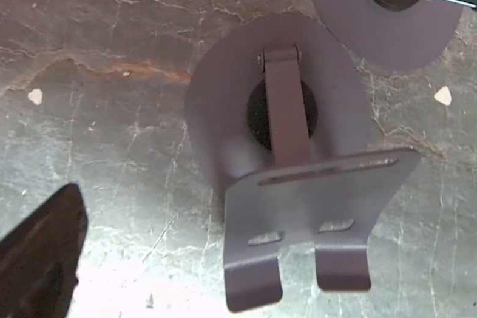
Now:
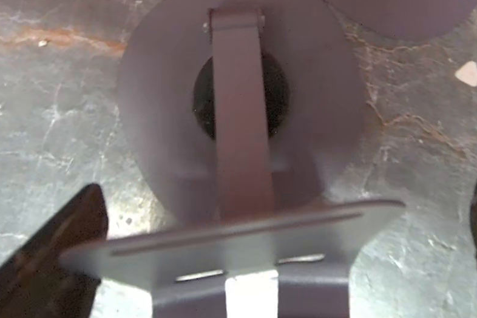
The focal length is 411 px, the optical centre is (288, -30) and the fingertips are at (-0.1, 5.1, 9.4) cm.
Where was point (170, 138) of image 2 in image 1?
[227, 147]
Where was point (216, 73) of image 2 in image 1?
[268, 93]
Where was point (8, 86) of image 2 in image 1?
[99, 108]
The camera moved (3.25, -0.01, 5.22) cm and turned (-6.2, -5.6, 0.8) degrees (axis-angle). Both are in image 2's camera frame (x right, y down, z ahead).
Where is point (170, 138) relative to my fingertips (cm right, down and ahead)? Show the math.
Match in image 1: (227, 147)
Lens distortion: small
With the camera's turn undone = (227, 147) rotated by (6.2, 5.6, -0.8) degrees = (271, 96)
Shift in x = 271 - 170 = 101 px
Pixels from centre = 271 - 288 = -17 px
Depth = (focal length · move right - pixels from centre · move ahead) / shift = (411 · 3.25 - (-17) · 5.22) / 101 = (1335.75 - (-88.74)) / 101 = 1424.49 / 101 = 14.1 cm
Right of the camera ≈ -4.1 cm
Down from the camera ≈ 5.4 cm
From the fingertips = (right, down, depth) - fingertips = (-4.1, 5.4, 14.1) - (-0.1, 5.1, 9.4) = (-4.0, 0.3, 4.7) cm
Would closing now pinch that exact spot? no
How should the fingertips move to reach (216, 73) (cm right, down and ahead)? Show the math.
Match in image 1: (268, 93)
Lens distortion: small
With the camera's turn undone = (268, 93) rotated by (6.2, 5.6, -0.8) degrees = (310, 46)
Shift in x = 310 - 216 = 94 px
Pixels from centre = 310 - 288 = 22 px
Depth = (focal length · move right - pixels from centre · move ahead) / shift = (411 · 3.25 - 22 · 5.22) / 94 = (1335.75 - 114.84) / 94 = 1220.91 / 94 = 13.0 cm
Right of the camera ≈ -2.3 cm
Down from the camera ≈ 3.0 cm
From the fingertips = (right, down, depth) - fingertips = (-2.3, 3.0, 13.0) - (-0.1, 5.1, 9.4) = (-2.2, -2.1, 3.6) cm
Would closing now pinch that exact spot? no
